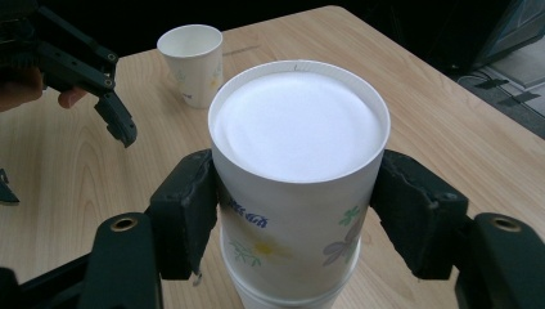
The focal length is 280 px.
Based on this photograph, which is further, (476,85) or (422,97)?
(476,85)

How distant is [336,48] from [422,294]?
1.184 ft

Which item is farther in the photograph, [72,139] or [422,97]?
[422,97]

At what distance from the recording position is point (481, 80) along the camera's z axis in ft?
4.96

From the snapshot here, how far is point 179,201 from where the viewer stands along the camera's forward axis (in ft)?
0.22

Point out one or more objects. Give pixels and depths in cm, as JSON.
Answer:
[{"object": "lone cup", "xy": [190, 61], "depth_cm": 29.6}]

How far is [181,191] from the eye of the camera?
0.07 meters

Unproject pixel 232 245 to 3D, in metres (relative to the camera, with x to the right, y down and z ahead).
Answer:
(-0.014, 0.033, 0.100)

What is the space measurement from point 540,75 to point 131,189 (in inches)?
82.81

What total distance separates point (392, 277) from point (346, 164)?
19.5cm

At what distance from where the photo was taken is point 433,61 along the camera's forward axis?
1551 mm

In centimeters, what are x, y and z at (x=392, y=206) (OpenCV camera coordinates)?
(3.6, 1.6, 8.3)

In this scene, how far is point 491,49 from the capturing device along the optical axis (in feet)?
4.86

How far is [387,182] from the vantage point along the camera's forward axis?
0.278 feet

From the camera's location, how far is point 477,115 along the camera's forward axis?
1.117 ft

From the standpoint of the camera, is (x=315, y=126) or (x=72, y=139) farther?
(x=72, y=139)

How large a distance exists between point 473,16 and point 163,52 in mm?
1587

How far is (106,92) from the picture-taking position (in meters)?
0.21
